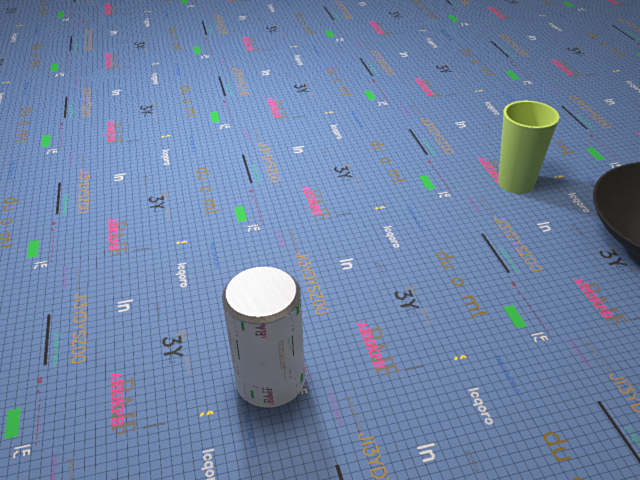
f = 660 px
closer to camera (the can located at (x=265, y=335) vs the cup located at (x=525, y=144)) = The can.
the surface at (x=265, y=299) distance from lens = 541 mm.
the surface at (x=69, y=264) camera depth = 759 mm.
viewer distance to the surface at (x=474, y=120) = 988 mm.
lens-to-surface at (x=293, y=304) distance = 539 mm.
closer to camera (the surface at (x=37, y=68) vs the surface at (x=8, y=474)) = The surface at (x=8, y=474).
